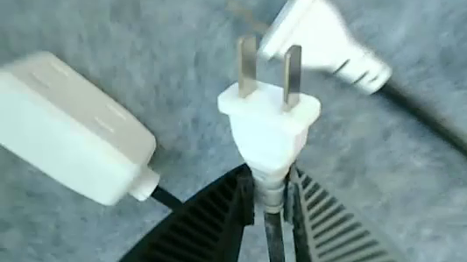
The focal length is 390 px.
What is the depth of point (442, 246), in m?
0.171
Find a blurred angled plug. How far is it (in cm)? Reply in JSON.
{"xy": [319, 38], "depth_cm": 12.5}
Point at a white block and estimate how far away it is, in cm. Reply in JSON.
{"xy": [70, 131], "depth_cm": 12.3}
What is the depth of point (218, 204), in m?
0.110
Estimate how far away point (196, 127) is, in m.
0.150
